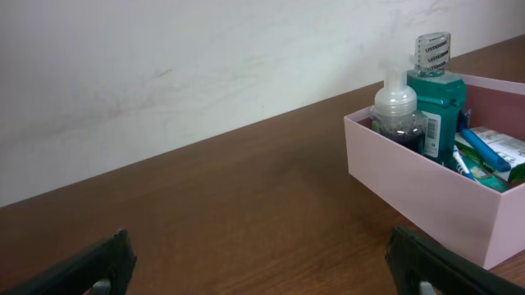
Prompt: To grab the mouthwash bottle near [438, 85], do I steer left or right?
Response: Right.

Prompt: Along the approach axis only, how far from the fingertips to the mouthwash bottle near [438, 85]? Write numbers in words.
Response: Eight inches.

